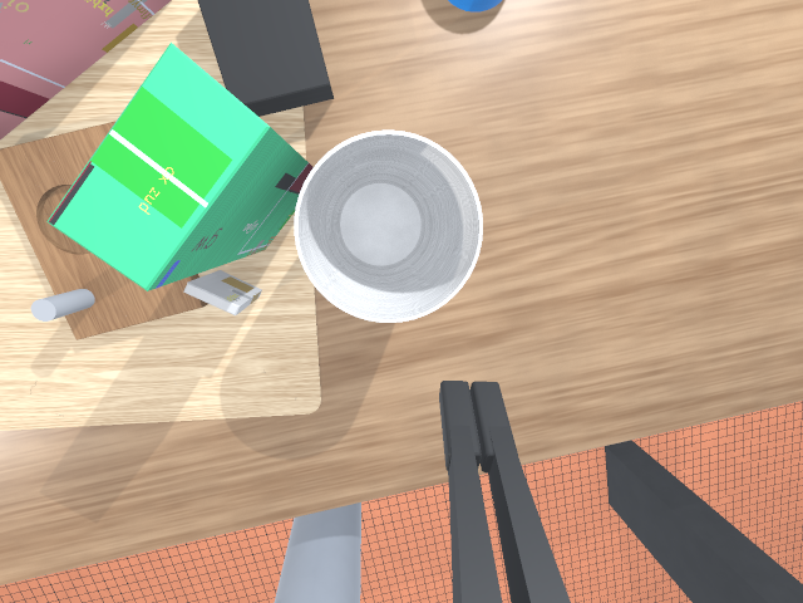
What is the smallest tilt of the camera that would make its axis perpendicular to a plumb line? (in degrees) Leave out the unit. 76
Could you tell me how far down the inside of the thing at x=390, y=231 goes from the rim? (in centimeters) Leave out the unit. 11
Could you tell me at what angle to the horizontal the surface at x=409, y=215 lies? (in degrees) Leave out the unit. 0
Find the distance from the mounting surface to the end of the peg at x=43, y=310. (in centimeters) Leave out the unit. 4
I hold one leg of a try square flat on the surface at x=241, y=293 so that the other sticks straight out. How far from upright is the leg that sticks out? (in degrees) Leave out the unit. 90
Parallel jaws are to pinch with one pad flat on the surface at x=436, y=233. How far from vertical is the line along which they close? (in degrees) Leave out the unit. 81
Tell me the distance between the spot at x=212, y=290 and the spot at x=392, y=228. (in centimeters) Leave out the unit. 13
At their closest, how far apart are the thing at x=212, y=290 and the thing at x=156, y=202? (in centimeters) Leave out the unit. 3
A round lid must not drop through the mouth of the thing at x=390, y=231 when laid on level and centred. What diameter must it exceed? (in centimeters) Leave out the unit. 9
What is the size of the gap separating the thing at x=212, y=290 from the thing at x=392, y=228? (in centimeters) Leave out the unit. 6
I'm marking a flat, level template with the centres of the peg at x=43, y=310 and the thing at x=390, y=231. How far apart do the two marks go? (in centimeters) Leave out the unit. 22
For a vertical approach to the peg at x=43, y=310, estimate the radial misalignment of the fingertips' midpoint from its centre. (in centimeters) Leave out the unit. 23
